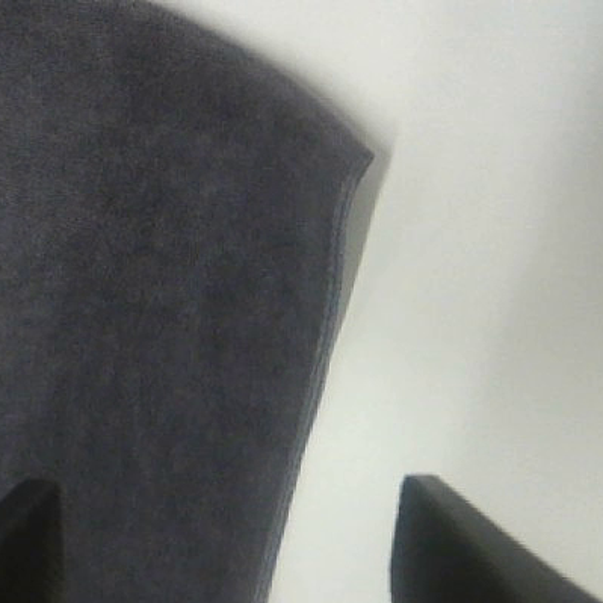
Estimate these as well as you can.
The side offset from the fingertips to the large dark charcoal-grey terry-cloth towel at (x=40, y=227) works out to 0.07 m to the left.
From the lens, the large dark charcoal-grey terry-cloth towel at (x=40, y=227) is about 0.29 m away.
